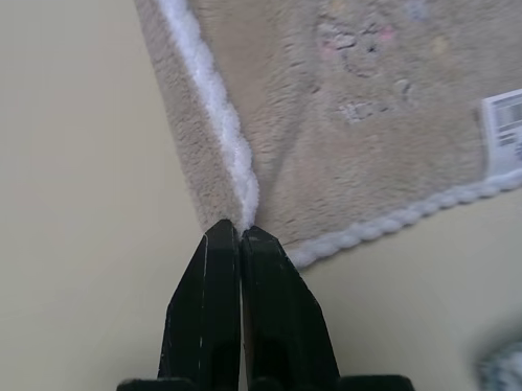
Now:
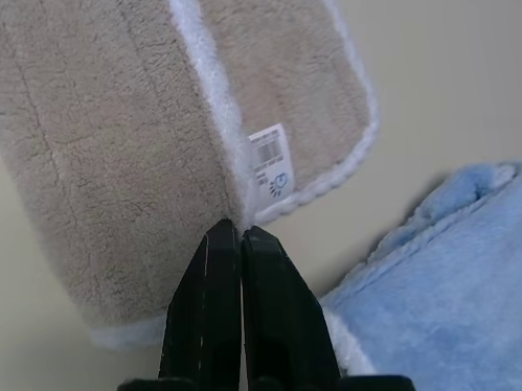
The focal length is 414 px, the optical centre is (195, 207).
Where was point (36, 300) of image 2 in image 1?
hidden
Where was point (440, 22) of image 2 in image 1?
out of view
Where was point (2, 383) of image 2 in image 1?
hidden
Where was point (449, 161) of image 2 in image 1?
out of view
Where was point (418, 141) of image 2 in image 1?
out of view
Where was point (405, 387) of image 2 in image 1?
on the gripper
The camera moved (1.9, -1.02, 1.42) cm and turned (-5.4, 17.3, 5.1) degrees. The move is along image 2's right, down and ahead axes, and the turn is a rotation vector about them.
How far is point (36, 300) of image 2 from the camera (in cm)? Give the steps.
Match in image 1: hidden, so can't triangulate
Depth by eye ≈ 13.5 cm
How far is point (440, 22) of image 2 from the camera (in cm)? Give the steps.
Match in image 1: out of view, so can't triangulate
Depth by eye ≈ 22.0 cm
